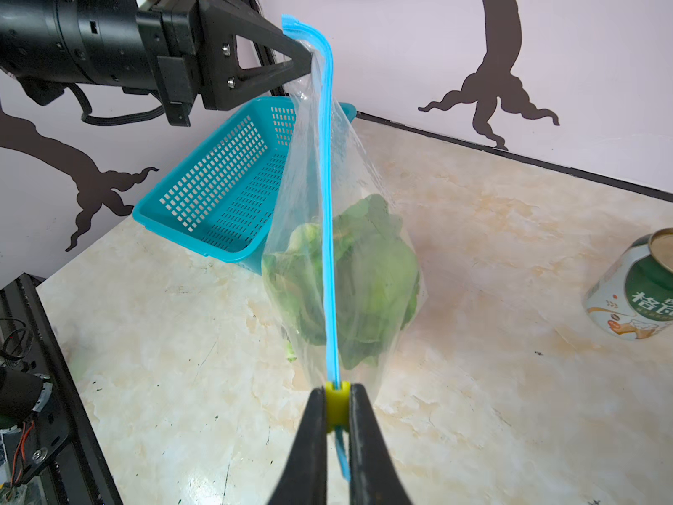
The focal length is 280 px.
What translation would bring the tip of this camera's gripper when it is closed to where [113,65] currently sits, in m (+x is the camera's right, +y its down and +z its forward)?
(-0.149, -0.164, 0.089)

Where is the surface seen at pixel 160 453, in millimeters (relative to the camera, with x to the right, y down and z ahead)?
(-213, 226, 353)

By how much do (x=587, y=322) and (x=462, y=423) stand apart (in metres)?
0.19

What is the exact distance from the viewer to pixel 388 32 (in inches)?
21.06

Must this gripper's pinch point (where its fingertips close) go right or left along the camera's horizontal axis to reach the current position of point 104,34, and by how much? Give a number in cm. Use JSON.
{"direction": "left", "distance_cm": 14.8}

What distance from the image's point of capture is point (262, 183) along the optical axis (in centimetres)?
59.4

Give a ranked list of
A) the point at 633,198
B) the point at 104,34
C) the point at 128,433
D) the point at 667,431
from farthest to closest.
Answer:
the point at 633,198 → the point at 128,433 → the point at 667,431 → the point at 104,34

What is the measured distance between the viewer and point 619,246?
1.230 ft

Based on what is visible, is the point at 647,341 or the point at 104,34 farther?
the point at 647,341

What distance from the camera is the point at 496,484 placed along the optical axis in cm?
27.6

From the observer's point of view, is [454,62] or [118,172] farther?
[118,172]

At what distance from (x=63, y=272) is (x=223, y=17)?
0.63 metres

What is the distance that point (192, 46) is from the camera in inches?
6.51

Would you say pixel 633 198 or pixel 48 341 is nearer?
pixel 633 198

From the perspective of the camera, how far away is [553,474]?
0.892 feet

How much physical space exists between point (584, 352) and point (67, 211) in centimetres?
91.0

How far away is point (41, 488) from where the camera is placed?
1.165 feet

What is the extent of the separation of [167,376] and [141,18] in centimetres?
39.9

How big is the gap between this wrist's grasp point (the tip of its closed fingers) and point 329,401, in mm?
8

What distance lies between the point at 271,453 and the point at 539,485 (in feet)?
0.87

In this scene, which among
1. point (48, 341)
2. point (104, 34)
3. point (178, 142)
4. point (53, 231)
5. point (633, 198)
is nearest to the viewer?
point (104, 34)

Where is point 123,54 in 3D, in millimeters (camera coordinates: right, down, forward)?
(-141, -122, 182)

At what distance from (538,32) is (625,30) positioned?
9.8cm

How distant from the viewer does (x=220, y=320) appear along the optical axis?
0.43 m

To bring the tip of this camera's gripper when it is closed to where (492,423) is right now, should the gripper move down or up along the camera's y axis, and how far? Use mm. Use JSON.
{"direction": "down", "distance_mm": 119}

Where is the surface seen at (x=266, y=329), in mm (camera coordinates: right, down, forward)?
(-101, 102, 410)

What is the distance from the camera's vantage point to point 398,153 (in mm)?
565
